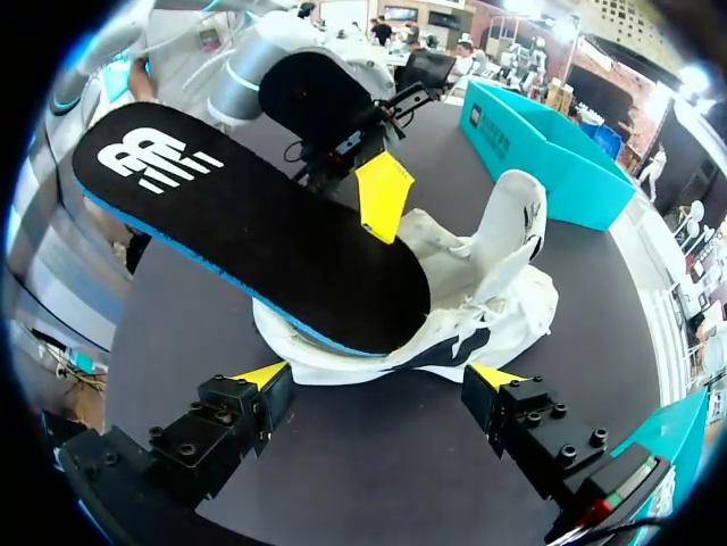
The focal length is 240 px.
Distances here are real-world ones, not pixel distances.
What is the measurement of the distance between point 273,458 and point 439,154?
1.769 feet

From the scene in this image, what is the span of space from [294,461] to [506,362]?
0.220m

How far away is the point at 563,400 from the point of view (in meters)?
0.191

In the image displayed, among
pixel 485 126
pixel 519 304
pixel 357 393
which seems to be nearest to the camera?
pixel 519 304

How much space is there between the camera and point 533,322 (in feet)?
0.611

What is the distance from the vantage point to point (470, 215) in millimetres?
329

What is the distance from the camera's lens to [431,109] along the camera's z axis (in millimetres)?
578

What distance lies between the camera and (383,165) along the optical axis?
0.368 ft

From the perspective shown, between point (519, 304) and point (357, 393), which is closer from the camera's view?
point (519, 304)

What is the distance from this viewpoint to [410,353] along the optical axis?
137 mm

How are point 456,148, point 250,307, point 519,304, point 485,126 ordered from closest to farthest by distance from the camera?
point 519,304 → point 250,307 → point 485,126 → point 456,148

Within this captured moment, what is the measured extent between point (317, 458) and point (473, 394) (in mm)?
164

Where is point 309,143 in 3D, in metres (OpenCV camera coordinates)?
(-0.055, -0.107, 0.161)

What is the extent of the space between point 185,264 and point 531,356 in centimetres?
46.9

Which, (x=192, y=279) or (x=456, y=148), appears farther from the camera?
(x=456, y=148)

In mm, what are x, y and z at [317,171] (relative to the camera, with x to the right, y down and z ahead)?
(-49, -86, 171)

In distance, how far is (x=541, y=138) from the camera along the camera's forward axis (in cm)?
22.7

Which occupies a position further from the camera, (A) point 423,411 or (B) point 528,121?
(B) point 528,121

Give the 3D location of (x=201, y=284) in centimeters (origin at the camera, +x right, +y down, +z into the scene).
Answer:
(-23.2, 0.7, 25.0)

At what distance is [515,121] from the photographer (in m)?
0.276

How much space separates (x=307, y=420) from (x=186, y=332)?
18.2cm

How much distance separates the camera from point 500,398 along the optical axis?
70mm

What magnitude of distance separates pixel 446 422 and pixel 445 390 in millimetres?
32
